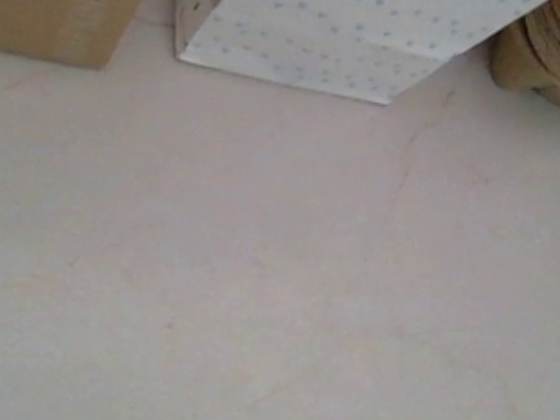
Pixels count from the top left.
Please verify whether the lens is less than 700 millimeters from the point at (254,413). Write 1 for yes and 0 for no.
1
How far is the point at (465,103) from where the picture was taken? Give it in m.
0.382 meters
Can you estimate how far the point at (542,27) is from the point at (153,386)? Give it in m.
0.248 meters
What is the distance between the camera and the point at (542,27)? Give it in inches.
13.5 inches
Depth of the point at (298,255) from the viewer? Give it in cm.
30.4 centimeters
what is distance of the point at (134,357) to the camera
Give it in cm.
25.8 centimeters
